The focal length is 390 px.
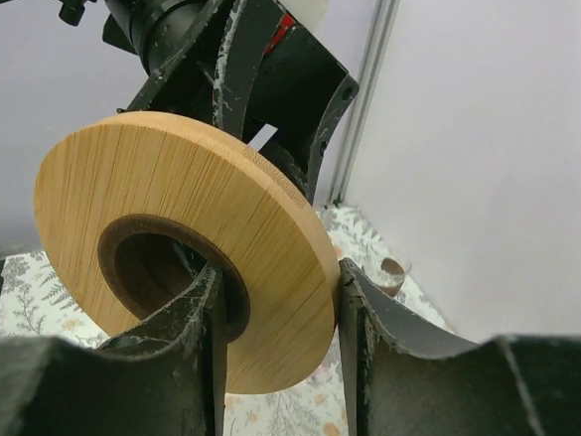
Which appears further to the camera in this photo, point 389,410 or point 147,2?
point 147,2

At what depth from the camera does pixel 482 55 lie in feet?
1.83

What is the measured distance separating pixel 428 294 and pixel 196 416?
0.73m

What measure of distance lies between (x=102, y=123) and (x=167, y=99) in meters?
0.05

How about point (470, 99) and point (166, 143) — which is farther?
point (470, 99)

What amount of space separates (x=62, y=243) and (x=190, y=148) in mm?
73

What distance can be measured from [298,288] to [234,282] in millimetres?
21

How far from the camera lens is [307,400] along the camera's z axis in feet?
1.81

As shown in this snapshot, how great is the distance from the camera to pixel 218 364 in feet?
0.34

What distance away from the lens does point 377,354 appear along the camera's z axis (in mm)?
75

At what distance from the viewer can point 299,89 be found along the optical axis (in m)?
0.21

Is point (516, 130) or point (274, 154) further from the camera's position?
point (516, 130)

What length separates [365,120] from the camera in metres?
0.83

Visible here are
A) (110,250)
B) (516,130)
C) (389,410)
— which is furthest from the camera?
(516,130)

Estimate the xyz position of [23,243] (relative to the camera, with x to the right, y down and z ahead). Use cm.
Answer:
(-50.3, 4.9, 72.8)

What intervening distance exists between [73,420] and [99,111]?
688mm

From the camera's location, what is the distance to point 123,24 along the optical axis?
0.721 ft

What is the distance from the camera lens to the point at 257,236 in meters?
0.11

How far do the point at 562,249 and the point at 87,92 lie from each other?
28.27 inches

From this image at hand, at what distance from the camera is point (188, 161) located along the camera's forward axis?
108mm

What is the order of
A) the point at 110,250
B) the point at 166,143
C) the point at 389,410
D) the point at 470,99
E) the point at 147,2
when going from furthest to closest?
the point at 470,99, the point at 147,2, the point at 110,250, the point at 166,143, the point at 389,410

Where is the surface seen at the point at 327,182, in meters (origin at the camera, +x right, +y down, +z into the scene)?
(0.089, -0.086, 0.943)

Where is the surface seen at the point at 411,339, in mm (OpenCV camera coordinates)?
(23, 23, 74)
